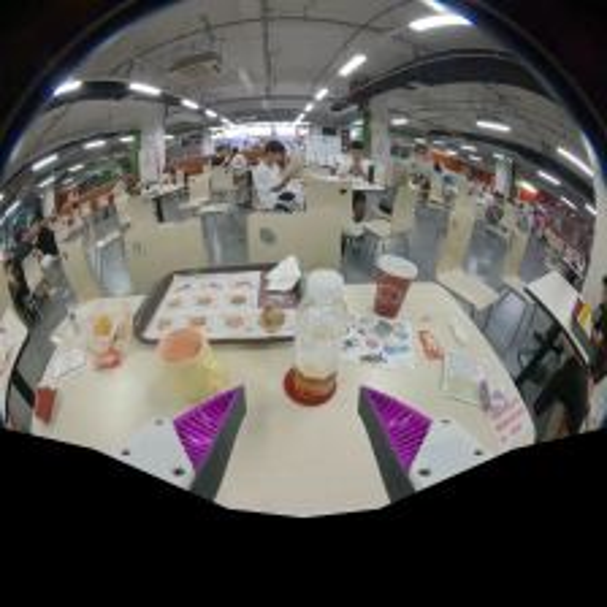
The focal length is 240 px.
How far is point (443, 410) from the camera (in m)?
0.326
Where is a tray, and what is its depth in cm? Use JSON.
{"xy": [155, 294], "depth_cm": 54.3}
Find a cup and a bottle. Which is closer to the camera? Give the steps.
Cup: at (191, 364), depth ≈ 30.4 cm
Bottle: at (321, 329), depth ≈ 26.5 cm
Comparison: 26.5 < 30.4
Closer to the camera: bottle
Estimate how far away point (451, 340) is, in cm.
46.3
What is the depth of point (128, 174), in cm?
488.0
